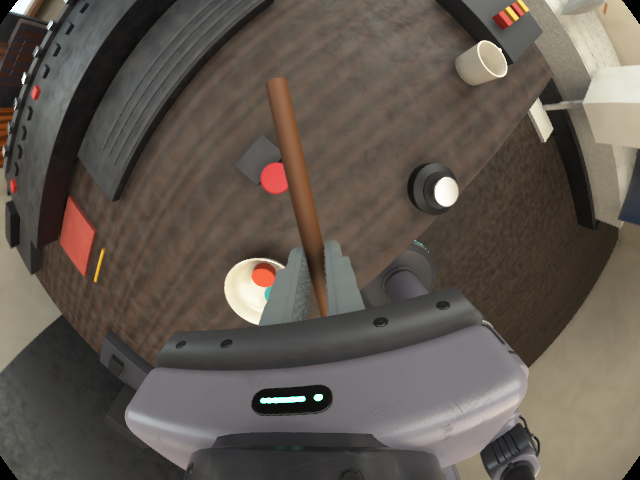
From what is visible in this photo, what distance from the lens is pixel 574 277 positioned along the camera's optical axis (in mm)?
1501

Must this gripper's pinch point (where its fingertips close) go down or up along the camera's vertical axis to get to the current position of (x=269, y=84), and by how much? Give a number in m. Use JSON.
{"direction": "up", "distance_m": 0.119}

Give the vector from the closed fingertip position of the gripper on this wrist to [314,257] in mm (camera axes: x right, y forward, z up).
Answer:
(-2, -17, 2)

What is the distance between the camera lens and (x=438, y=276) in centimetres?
137.7

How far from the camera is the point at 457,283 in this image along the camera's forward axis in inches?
55.24

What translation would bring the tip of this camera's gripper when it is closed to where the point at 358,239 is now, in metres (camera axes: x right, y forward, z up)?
(0.086, 0.314, 0.015)

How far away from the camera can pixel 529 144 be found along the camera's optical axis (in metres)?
1.088

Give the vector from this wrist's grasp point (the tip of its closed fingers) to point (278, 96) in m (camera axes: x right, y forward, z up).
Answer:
(-0.025, -0.053, 0.109)

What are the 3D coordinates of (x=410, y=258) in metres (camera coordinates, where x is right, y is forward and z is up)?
(0.424, 1.033, -0.087)

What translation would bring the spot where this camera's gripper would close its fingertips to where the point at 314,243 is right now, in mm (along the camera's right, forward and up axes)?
(-2, -20, 12)

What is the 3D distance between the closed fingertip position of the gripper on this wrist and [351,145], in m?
0.329

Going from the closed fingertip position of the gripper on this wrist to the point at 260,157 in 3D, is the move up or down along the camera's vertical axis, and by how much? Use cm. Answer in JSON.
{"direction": "up", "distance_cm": 16.6}

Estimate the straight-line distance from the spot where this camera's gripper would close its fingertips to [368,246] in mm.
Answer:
337

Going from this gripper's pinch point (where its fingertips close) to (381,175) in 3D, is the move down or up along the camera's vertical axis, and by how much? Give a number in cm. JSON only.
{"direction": "up", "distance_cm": 14.7}

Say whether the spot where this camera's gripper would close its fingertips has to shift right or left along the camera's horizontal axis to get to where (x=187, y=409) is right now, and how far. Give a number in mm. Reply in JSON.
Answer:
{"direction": "left", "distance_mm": 31}

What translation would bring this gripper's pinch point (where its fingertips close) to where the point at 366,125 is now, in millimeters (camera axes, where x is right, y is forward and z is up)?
(96, 238, 244)

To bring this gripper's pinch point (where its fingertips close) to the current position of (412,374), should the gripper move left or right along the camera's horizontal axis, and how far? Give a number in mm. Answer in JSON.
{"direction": "right", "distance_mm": 23}

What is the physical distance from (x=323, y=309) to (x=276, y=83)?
0.173 metres
